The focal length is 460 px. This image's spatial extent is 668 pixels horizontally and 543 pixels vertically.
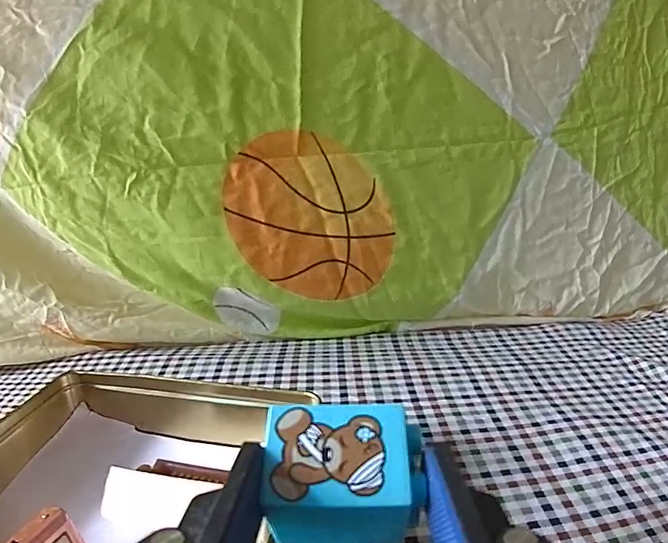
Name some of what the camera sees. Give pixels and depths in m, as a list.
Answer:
- open gold tin [179, 386]: 0.270 m
- blue toy block [334, 470]: 0.105 m
- checked tablecloth [541, 426]: 0.289 m
- sports-print sheet [281, 94]: 0.375 m

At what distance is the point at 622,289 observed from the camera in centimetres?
46.6

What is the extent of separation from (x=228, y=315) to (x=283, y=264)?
81 millimetres

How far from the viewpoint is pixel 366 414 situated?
118 millimetres

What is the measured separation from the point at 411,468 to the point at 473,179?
36.0 cm

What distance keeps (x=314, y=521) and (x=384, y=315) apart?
0.352 meters

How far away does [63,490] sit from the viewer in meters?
0.215

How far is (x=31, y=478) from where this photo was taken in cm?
21.9

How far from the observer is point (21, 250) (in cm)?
38.7

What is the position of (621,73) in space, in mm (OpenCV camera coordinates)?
(324, -243, 409)

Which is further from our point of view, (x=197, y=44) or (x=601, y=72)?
(x=601, y=72)

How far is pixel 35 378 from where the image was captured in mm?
391

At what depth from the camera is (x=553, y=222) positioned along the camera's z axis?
43.8cm

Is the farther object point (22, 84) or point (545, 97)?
point (545, 97)

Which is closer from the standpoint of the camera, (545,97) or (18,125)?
(18,125)

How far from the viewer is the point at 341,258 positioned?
1.366ft

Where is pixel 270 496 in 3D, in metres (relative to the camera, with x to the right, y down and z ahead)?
(-0.016, 0.055, 0.100)

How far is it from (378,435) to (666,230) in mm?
542
